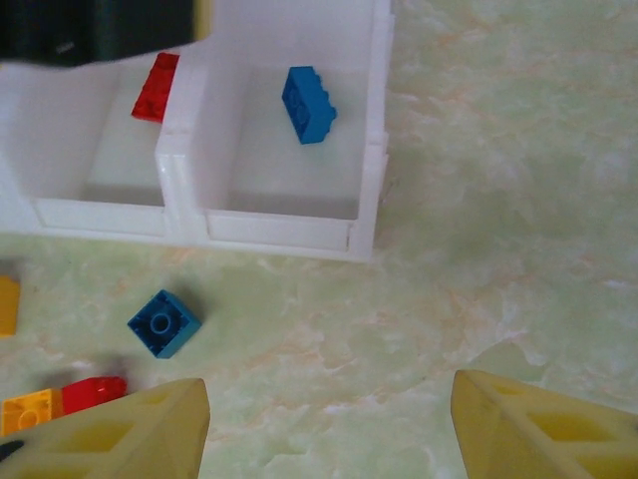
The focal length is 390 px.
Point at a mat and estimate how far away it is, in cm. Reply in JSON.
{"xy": [518, 200], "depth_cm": 28.3}
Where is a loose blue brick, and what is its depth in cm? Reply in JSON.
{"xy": [162, 323], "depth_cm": 25.8}
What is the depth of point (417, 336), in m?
0.258
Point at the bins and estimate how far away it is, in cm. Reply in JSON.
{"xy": [279, 232], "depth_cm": 24.5}
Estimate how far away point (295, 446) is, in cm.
24.3
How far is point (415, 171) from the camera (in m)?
0.296
